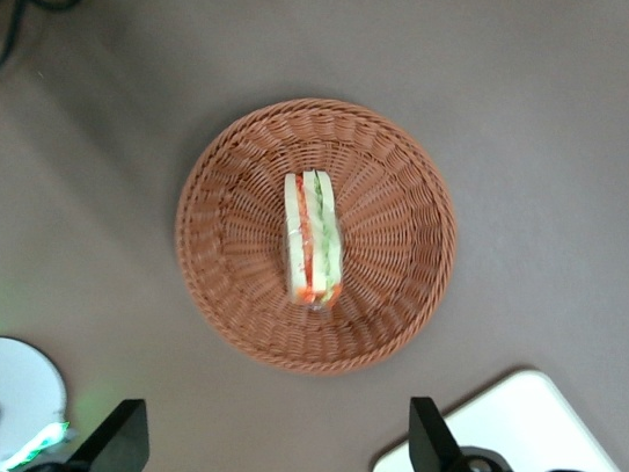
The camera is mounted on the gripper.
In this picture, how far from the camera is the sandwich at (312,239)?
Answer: It's roughly 42.5 cm from the lens.
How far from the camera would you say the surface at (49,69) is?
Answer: Estimated at 50.9 cm.
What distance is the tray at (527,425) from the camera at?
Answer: Roughly 55.0 cm.
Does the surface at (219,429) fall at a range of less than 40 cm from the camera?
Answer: No
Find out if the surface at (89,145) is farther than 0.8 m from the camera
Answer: No
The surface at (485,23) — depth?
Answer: The camera is 46.1 cm from the surface at (485,23).
